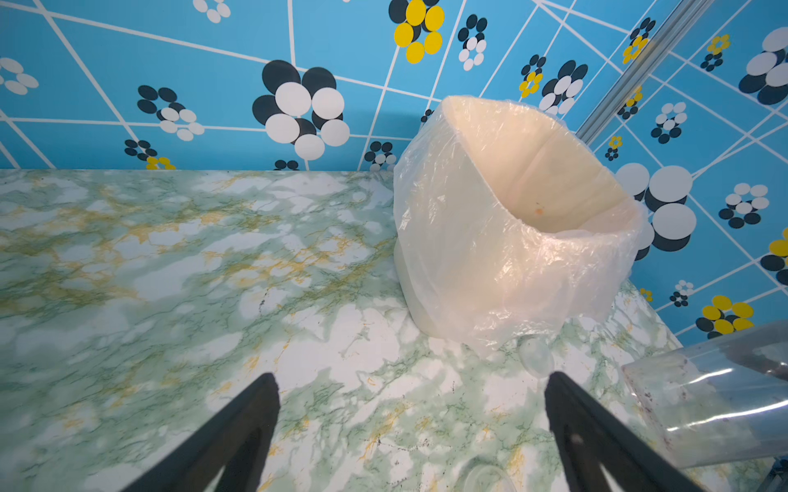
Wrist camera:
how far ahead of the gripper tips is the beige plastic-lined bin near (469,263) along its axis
141 mm.

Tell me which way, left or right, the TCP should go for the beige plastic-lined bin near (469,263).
Right.

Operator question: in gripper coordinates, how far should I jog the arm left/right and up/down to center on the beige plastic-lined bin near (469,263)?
Right 55 mm / down 45 mm.

